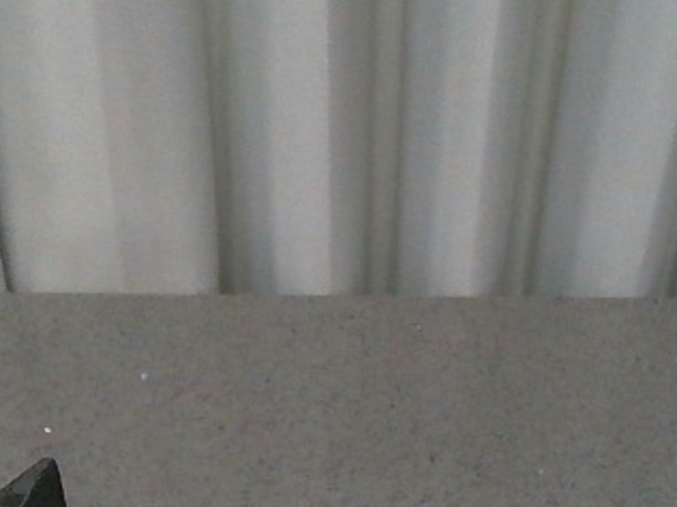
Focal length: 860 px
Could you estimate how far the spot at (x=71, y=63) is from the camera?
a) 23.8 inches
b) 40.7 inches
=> a
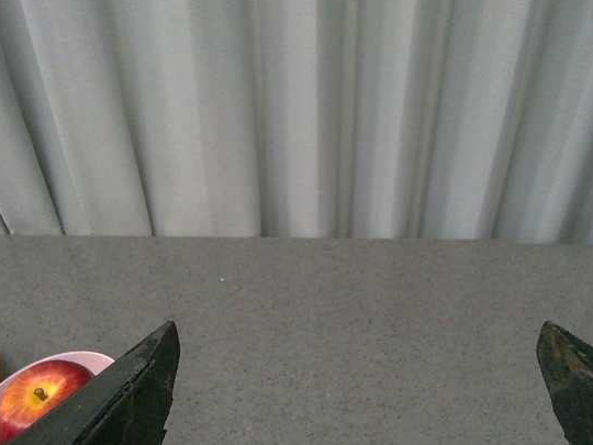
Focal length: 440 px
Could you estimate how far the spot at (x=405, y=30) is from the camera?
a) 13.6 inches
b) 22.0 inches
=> b
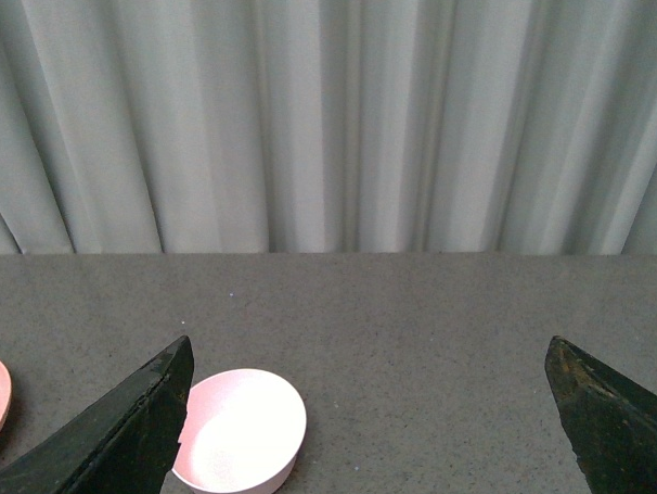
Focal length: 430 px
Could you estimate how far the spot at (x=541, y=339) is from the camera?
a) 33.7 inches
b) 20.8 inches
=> b
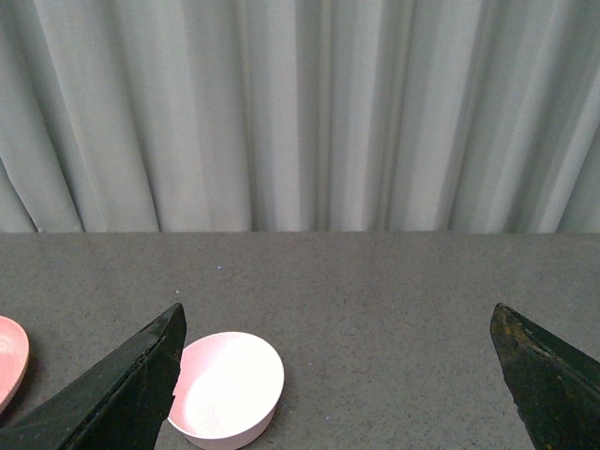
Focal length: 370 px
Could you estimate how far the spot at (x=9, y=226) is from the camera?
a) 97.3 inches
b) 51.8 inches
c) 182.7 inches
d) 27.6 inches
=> d
